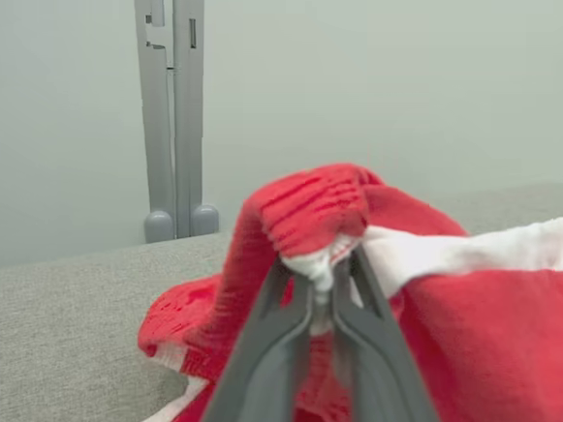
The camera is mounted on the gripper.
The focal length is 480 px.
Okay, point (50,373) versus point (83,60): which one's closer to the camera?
point (50,373)

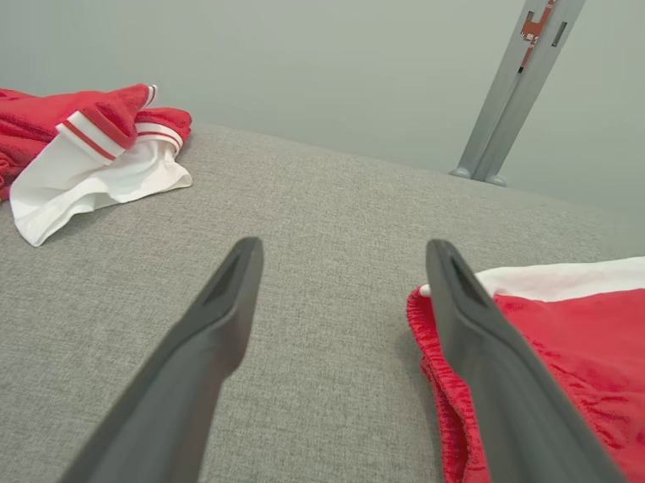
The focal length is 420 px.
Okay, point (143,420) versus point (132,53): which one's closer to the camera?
point (143,420)

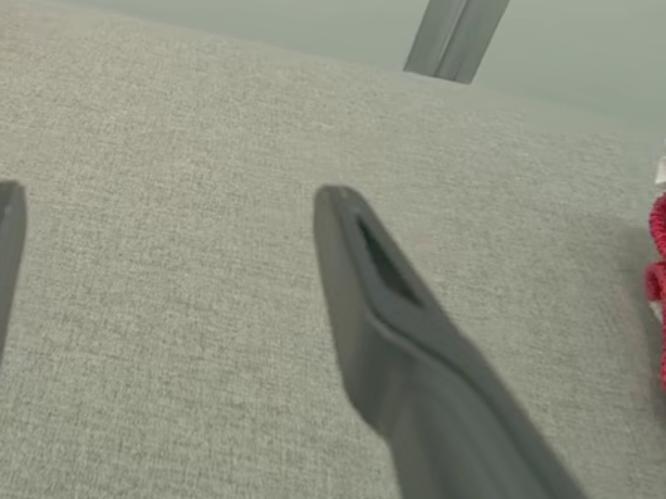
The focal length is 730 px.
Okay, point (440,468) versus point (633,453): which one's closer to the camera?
point (440,468)

